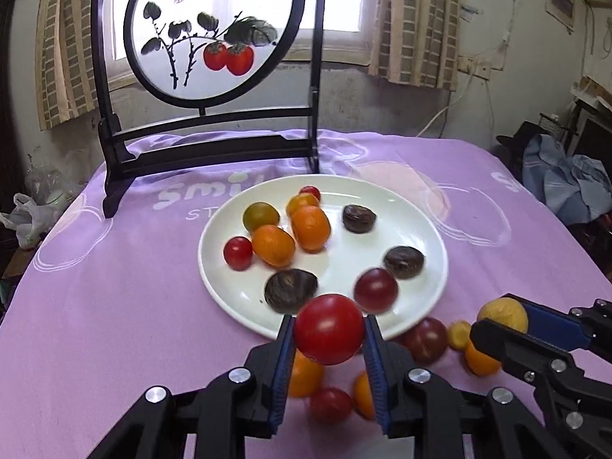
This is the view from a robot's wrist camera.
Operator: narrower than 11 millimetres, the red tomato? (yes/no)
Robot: No
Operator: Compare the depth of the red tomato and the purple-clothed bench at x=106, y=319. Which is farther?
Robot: The purple-clothed bench
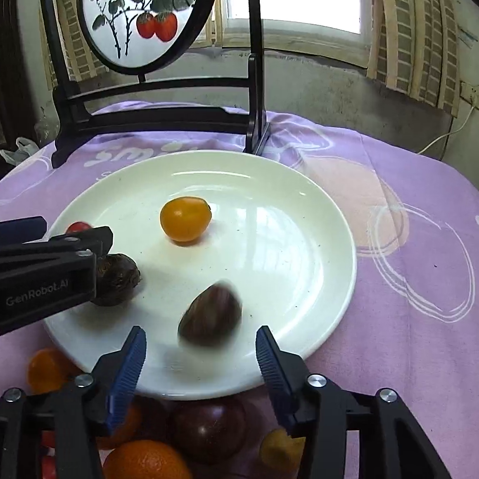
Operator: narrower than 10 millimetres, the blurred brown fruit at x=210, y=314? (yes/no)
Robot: No
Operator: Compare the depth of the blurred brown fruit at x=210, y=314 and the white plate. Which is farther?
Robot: The white plate
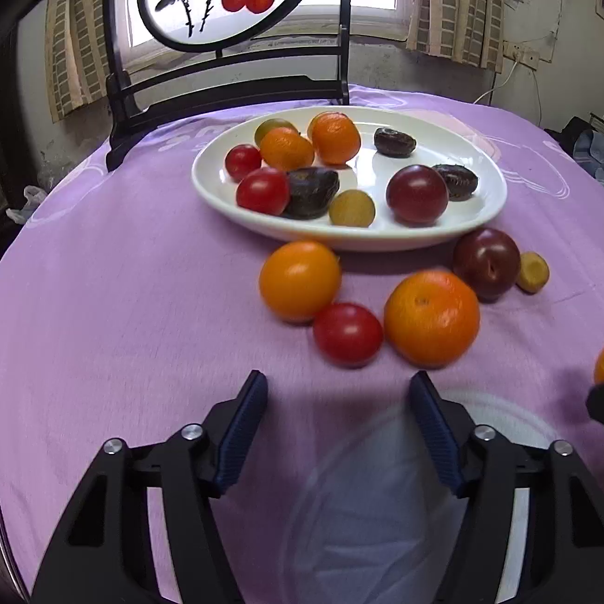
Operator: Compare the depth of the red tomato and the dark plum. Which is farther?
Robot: The dark plum
